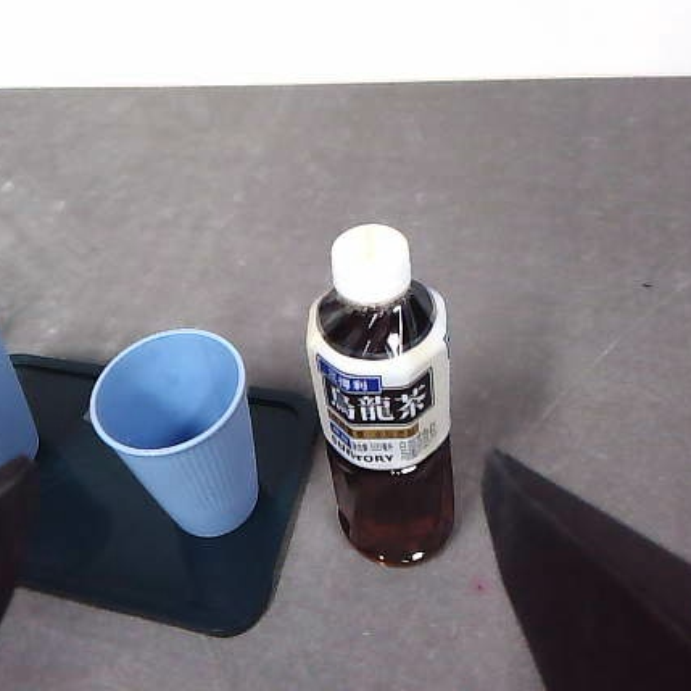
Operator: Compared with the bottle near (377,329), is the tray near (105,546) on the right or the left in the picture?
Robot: left
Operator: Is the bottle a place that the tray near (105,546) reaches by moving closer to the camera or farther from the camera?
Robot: closer
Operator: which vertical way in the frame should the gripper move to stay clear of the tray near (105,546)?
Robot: up
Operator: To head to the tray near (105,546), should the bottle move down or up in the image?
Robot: down
